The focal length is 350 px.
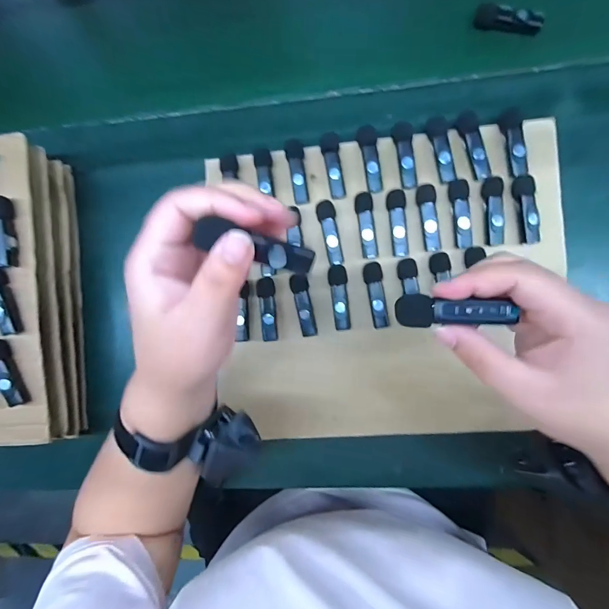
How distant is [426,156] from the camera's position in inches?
13.60

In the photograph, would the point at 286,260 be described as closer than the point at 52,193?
Yes

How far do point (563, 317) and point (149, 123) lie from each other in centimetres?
42.6

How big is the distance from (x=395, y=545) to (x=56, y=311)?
1.258ft

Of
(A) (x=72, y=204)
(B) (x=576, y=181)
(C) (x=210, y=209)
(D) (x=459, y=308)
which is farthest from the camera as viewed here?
(A) (x=72, y=204)

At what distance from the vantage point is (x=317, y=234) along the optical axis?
1.179 feet

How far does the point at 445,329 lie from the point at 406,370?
189 mm

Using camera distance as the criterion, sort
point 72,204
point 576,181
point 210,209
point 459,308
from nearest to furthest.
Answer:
point 210,209
point 459,308
point 576,181
point 72,204

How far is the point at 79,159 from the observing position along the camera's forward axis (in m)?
0.39

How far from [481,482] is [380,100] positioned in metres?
0.39

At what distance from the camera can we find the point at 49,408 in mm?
337

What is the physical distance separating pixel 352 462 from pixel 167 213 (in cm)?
30.7

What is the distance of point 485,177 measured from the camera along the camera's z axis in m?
0.33

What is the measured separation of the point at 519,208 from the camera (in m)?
0.33

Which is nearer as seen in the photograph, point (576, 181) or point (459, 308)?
point (459, 308)

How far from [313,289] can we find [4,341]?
304 millimetres

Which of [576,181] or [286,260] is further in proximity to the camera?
[576,181]

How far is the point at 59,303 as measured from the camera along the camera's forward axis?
35.8 centimetres

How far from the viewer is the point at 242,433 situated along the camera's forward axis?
0.818 ft

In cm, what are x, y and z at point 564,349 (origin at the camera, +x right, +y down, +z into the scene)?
(13.0, 2.3, 17.2)

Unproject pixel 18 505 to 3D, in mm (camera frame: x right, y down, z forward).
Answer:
(-1005, 706, 1212)

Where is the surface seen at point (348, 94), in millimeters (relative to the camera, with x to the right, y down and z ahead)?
(47, -225, 370)

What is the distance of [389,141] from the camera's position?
0.34 metres
